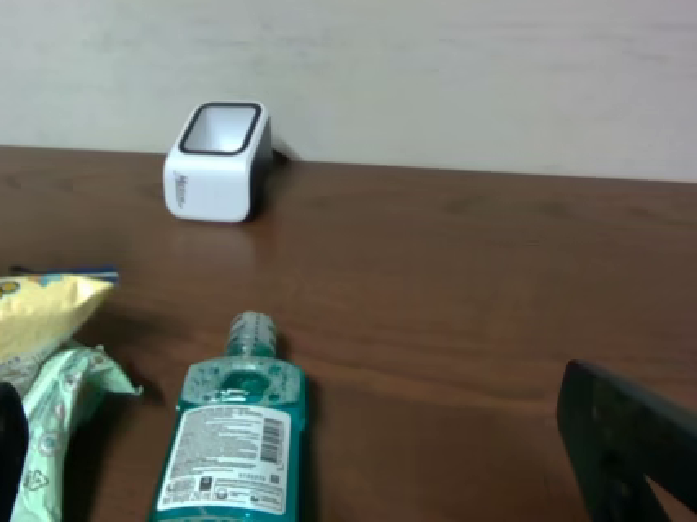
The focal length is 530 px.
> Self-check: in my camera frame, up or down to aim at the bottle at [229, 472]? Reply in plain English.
Shift down, then it points at the bottle.
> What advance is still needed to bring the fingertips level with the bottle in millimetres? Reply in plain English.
99 millimetres along the approach axis.
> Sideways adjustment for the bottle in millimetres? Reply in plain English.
It comes to 22 millimetres left.
